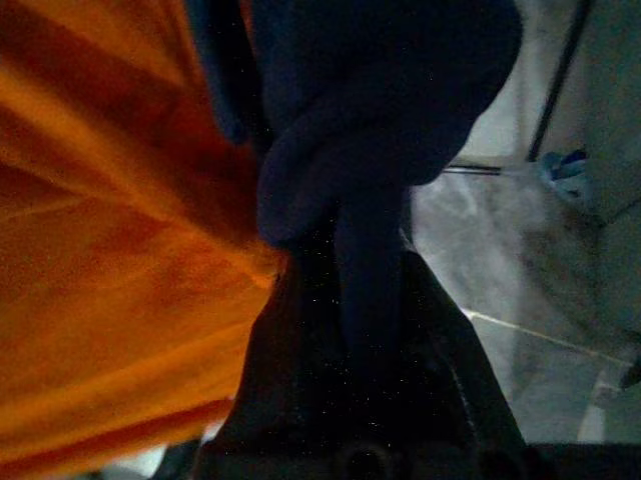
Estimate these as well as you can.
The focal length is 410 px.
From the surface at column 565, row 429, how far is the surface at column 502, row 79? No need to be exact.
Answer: ~28 in
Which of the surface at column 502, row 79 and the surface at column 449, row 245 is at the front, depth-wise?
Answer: The surface at column 502, row 79
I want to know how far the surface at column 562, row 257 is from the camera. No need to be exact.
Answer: ~27 in
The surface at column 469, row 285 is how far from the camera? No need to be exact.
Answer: ~28 in
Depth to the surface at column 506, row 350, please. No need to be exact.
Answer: ~26 in
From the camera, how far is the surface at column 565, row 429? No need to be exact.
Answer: ~24 in
